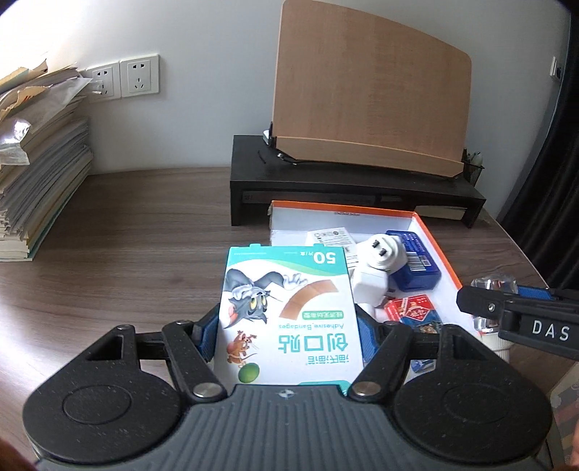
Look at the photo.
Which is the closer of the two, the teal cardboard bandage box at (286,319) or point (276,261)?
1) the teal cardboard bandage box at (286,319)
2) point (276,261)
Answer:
1
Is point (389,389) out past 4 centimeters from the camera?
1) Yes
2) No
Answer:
1
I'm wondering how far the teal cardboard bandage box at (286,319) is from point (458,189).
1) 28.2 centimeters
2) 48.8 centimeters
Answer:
2
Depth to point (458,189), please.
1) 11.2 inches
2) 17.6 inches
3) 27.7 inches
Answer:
2
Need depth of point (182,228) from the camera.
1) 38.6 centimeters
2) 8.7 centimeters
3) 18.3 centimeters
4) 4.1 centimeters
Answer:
1
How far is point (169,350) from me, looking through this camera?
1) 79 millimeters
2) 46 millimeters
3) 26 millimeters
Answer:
1
